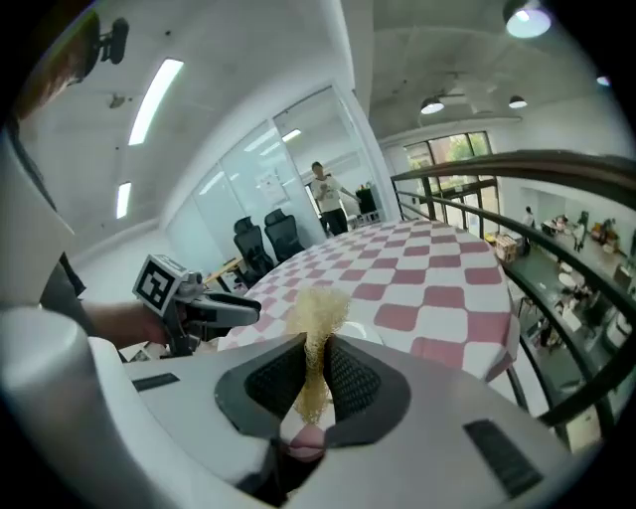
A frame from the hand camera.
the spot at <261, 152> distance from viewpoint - 1742 mm
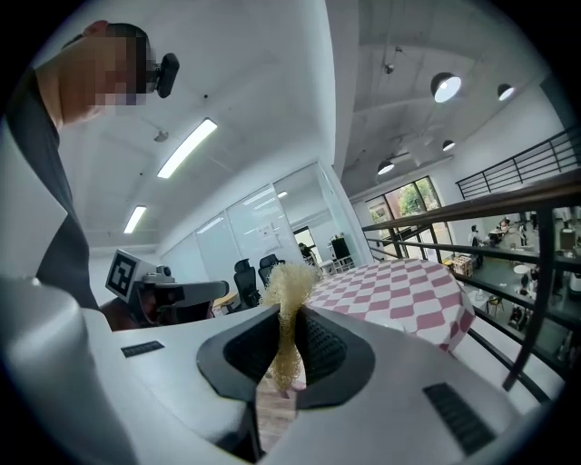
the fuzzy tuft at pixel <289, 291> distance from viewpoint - 96 mm
